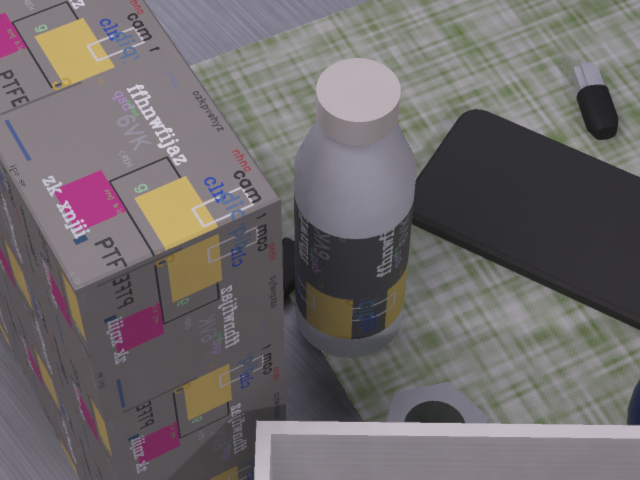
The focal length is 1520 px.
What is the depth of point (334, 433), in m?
0.49
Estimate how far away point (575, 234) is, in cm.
67.1
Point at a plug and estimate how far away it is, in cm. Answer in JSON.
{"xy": [595, 102], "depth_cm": 70.9}
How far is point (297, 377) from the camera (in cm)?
63.9
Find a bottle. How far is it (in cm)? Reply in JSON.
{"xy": [353, 212], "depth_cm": 56.0}
